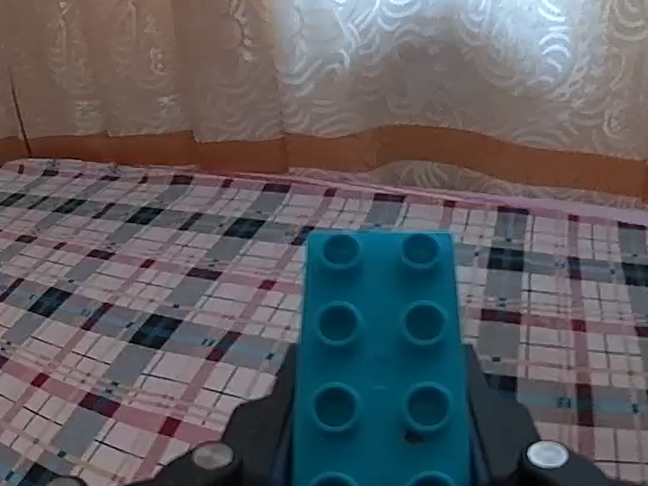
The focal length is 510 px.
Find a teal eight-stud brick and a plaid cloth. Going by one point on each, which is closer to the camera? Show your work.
Teal eight-stud brick: pixel (382, 445), depth ≈ 8.2 cm
Plaid cloth: pixel (76, 317), depth ≈ 24.7 cm
Compare the depths: 8.2 < 24.7
Closer to the camera: teal eight-stud brick
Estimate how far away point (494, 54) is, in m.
0.34
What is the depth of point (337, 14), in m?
0.32
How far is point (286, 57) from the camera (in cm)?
34.2
